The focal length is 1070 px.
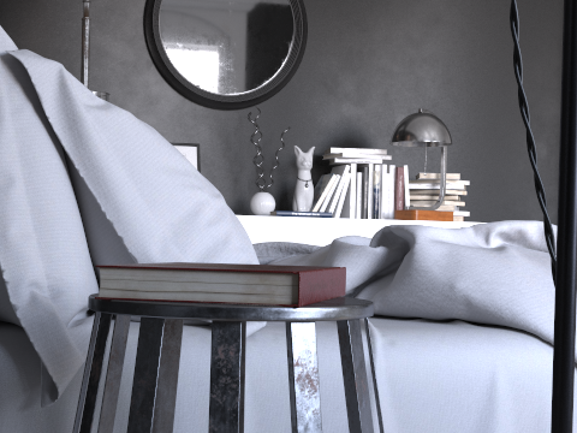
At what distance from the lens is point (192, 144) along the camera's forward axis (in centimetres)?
584

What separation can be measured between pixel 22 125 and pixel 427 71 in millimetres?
4548

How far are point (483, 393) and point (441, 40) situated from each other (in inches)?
176

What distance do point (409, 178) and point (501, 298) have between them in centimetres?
405

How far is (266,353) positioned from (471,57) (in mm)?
4685

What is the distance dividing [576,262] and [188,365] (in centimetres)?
133

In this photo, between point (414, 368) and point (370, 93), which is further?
point (370, 93)

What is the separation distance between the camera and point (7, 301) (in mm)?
1896

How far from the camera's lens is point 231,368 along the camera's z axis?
1.31 metres

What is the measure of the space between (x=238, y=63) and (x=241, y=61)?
0.02 meters

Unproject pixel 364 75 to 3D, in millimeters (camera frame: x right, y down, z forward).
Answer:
(433, -806, 6175)

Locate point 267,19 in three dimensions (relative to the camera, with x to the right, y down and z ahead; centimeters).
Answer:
(-12, -109, 598)

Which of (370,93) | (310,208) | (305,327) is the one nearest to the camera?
(305,327)

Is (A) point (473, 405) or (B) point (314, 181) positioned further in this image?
(B) point (314, 181)

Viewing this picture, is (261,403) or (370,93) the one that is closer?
(261,403)

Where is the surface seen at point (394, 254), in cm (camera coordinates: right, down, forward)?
(25, 9, 250)

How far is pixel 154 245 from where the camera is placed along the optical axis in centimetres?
207

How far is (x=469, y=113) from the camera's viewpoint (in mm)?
6369

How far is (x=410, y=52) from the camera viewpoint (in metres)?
6.26

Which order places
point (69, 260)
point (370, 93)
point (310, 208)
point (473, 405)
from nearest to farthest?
point (69, 260), point (473, 405), point (310, 208), point (370, 93)

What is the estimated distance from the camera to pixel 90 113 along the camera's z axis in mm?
2051

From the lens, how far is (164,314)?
132 cm

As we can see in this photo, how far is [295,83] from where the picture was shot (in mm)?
6052
